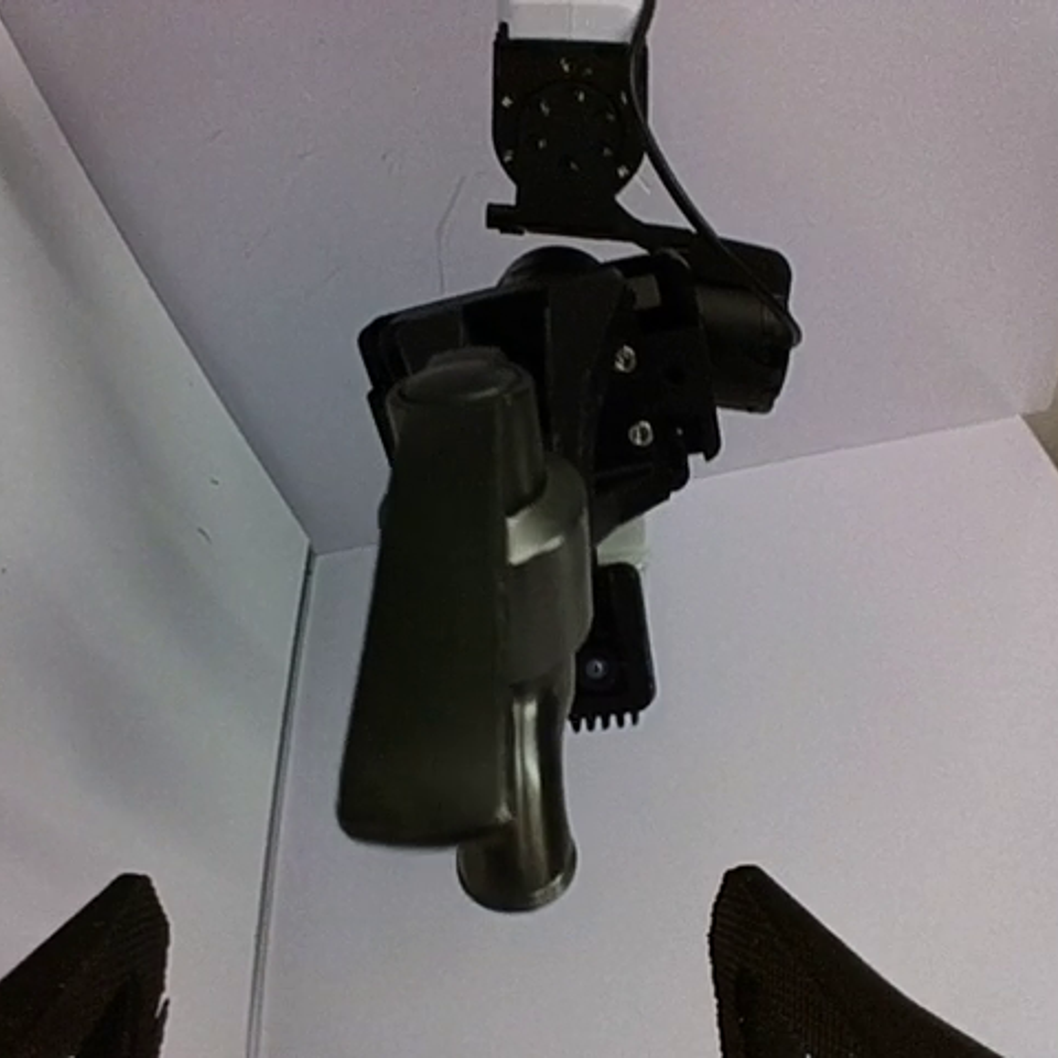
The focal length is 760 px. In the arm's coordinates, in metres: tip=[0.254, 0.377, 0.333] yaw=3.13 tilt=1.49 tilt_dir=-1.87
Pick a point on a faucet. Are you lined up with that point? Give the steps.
Faucet: pixel (483, 600)
Going straight down, the gripper lands: left of the image
Offset right in the image ≈ -0.048 m (as if seen from straight overhead; perspective puts the point's pixel right of the landing spot)
Offset up in the image ≈ 0.012 m
Image right, in the arm's axes = (cos(yaw), sin(yaw)) = (cos(3.13), sin(3.13)) = (-1.000, 0.012)
Image up, in the arm's axes = (-sin(yaw), cos(yaw)) = (-0.012, -1.000)
Move = offset right × image right + offset up × image up = -0.048 × (-1.000, 0.012) + 0.012 × (-0.012, -1.000) = (0.048, -0.013) m
Target = tip + move = (0.254, 0.377) + (0.048, -0.013) = (0.302, 0.364) m
Distance to move = √(0.048² + (-0.013)²) = 0.050 m
Lined up (within 0.02 m)? 0.050 ≥ 0.02, so no
